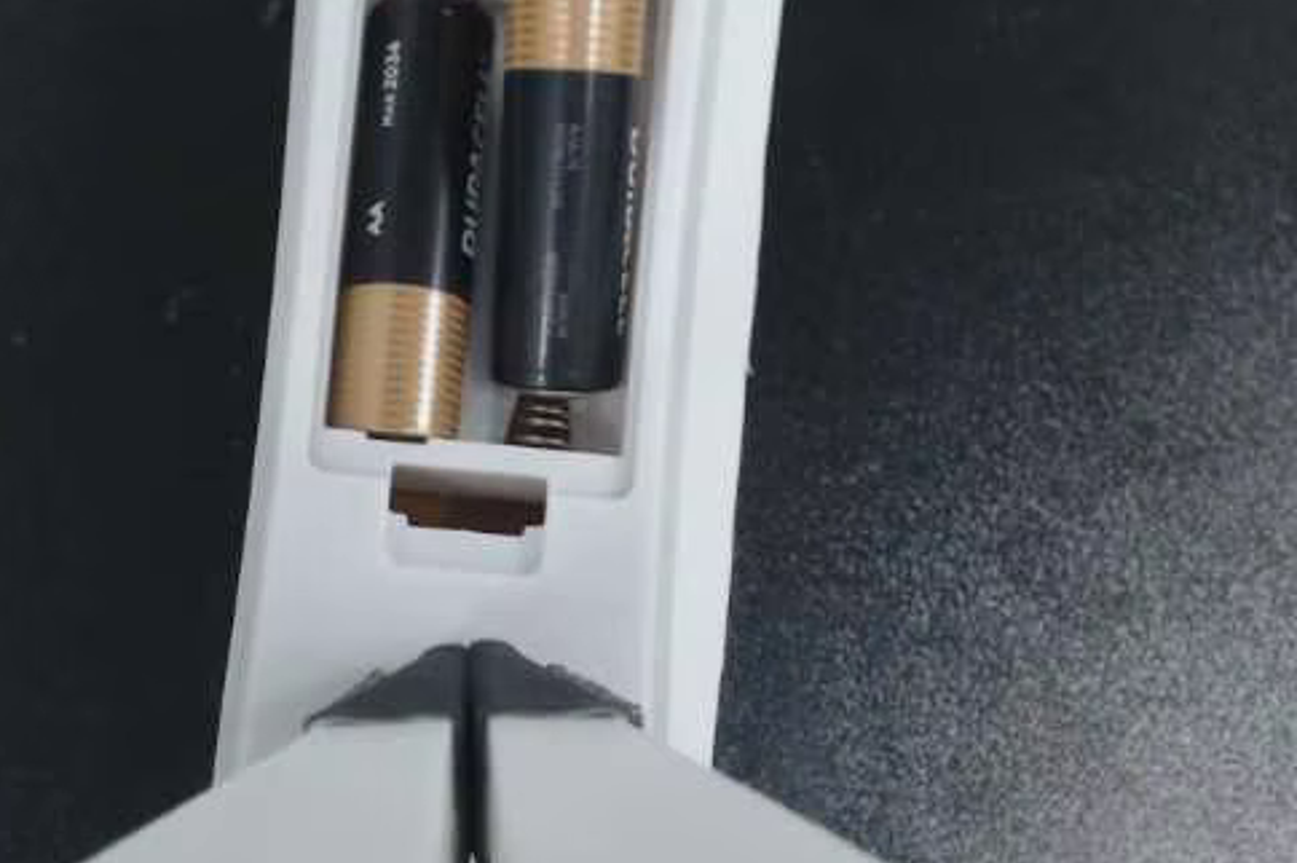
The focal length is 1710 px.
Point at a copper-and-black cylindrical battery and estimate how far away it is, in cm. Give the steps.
Pixel: (414, 229)
Edges: (348, 198), (481, 210)
Size in the image = sqrt((481 - 348)^2 + (210 - 198)^2) = 134 px
Real size ≈ 1.4 cm
Depth = focal length * real size / size in the image = 1710 * 1.4 / 134 = 17.9 cm
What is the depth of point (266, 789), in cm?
8.7
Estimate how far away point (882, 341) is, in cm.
20.7
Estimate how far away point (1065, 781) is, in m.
0.206
